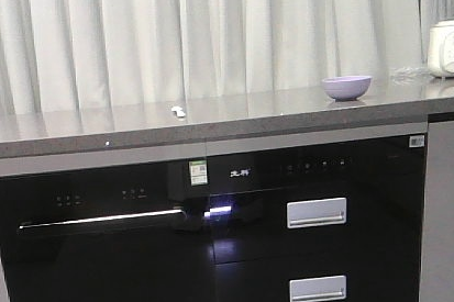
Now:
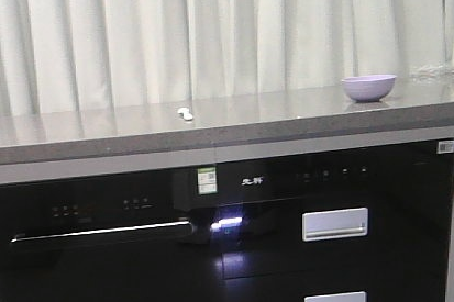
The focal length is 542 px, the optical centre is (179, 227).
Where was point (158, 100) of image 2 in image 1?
[153, 99]
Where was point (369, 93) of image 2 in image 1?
[347, 93]
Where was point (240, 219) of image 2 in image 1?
[229, 207]
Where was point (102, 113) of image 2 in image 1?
[101, 112]
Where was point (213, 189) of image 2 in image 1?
[204, 180]
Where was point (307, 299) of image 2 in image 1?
[292, 282]
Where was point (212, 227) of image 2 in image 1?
[204, 216]
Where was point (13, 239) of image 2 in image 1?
[20, 227]
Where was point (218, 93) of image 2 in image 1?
[209, 93]
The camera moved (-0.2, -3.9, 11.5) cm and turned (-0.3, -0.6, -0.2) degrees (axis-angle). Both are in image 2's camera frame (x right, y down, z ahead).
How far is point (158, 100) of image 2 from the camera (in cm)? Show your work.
In image 1: (153, 99)
Lens distortion: small
Corrected for the turn = (153, 99) rotated by (0.3, 0.6, 0.2) degrees = (159, 96)
Disparity in y = 96 − 100 = -4 px, too small to triangulate
Depth by eye ≈ 187.6 cm
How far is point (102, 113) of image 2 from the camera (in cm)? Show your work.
In image 1: (101, 112)
Lens distortion: small
Corrected for the turn = (101, 112) rotated by (0.3, 0.6, 0.2) degrees = (107, 109)
Disparity in x = 107 − 102 = 5 px, too small to triangulate
Depth by eye ≈ 170.2 cm
